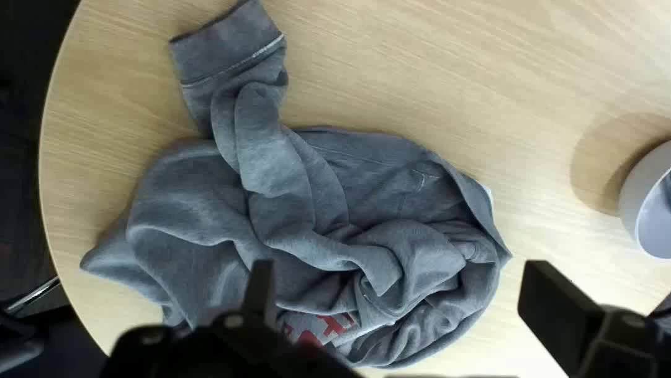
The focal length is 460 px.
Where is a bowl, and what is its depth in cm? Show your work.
Pixel: (670, 238)
Edge pixels: (661, 144), (661, 258)
Span in the image = 258 - 144 = 114 px
Real span ≈ 15.3 cm
Distance from the camera = focal length · real span / span in the image = 460 · 15.3 / 114 = 61.7 cm
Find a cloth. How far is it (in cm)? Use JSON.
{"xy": [339, 202], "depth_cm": 52.9}
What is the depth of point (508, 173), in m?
0.56
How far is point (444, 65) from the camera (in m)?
0.48
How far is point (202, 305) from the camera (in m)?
0.49
